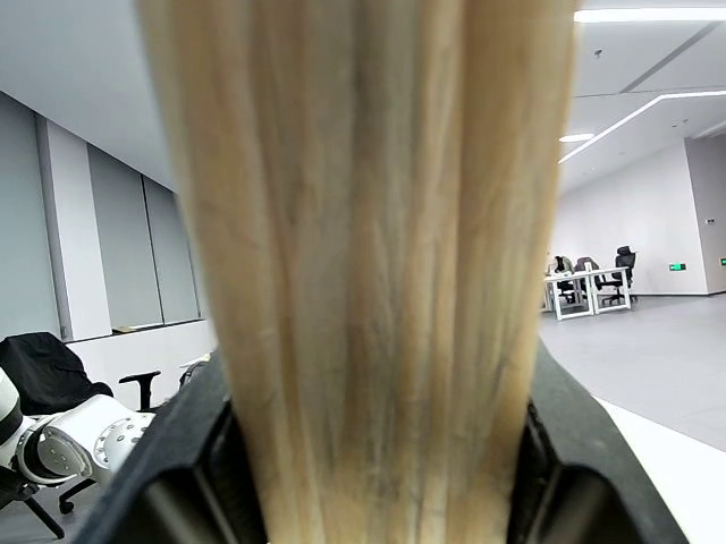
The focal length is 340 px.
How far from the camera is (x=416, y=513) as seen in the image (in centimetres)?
6.5

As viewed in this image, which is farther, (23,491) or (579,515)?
(23,491)

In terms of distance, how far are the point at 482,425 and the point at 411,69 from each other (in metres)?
0.056

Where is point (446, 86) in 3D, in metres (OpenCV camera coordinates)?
(0.009, -0.027, 0.047)

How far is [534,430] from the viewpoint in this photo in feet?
0.186

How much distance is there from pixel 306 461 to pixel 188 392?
26mm

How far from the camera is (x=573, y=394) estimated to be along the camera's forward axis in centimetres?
6.2

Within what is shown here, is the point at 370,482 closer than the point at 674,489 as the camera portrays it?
Yes

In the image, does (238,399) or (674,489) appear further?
(674,489)

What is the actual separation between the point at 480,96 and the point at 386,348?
0.040m

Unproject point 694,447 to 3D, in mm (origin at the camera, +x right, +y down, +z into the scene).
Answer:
(393, 196, 420)

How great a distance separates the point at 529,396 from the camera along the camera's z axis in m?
0.060

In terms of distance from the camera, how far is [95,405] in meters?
0.320

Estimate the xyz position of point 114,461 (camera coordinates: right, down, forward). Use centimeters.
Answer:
(-21.9, 14.4, 28.6)

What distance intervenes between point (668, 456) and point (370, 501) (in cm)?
52.4

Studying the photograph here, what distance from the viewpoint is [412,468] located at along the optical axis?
6.2 centimetres

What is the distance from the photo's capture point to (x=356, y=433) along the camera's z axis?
0.200ft

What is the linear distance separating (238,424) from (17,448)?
17.89 inches

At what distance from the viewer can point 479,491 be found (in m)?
0.062

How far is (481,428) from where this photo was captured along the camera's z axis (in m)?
0.059
